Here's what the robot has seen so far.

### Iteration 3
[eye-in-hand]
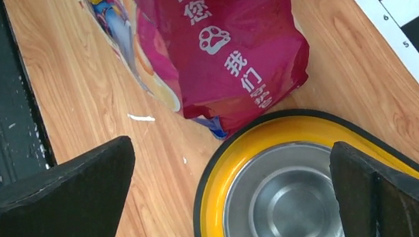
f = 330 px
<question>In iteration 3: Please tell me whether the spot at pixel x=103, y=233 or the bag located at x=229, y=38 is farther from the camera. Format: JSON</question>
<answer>{"value": "bag located at x=229, y=38"}</answer>

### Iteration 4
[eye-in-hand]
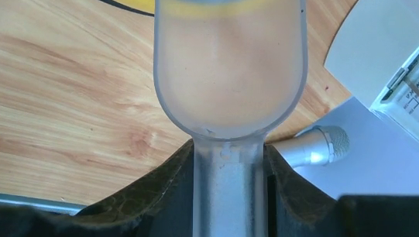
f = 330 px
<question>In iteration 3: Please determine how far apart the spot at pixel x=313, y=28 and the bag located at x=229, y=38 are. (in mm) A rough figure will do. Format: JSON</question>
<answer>{"value_mm": 191}</answer>
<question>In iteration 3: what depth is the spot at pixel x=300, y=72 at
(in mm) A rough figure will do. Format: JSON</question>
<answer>{"value_mm": 293}</answer>
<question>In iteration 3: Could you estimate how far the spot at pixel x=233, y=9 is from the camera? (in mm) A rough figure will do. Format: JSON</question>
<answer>{"value_mm": 197}</answer>
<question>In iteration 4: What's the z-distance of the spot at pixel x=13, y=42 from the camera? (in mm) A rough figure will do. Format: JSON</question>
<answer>{"value_mm": 212}</answer>
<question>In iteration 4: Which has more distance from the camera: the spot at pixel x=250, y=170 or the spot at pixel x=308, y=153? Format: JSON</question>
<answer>{"value": "spot at pixel x=308, y=153"}</answer>
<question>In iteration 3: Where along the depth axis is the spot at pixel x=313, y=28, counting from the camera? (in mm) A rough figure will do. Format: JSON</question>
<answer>{"value_mm": 359}</answer>
